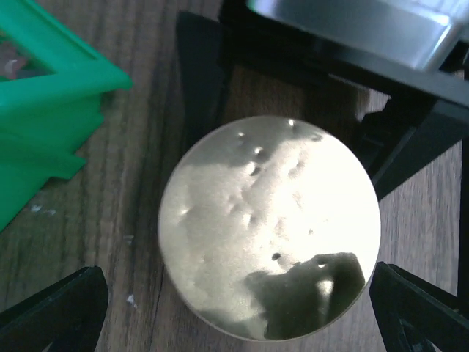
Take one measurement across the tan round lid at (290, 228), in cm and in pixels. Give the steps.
Real span: about 8.1 cm
Edges: (159, 228), (379, 228)
Apparent span = 379 - 159 = 220 px
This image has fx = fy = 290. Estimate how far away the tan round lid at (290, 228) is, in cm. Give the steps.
Distance = focal length * real span / apparent span = 290 * 8.1 / 220 = 10.7 cm
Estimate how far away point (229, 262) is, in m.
0.102
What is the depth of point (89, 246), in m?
0.164
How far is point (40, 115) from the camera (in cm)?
11.8
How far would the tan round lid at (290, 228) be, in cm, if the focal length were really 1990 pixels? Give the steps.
Distance = focal length * real span / apparent span = 1990 * 8.1 / 220 = 73.3 cm
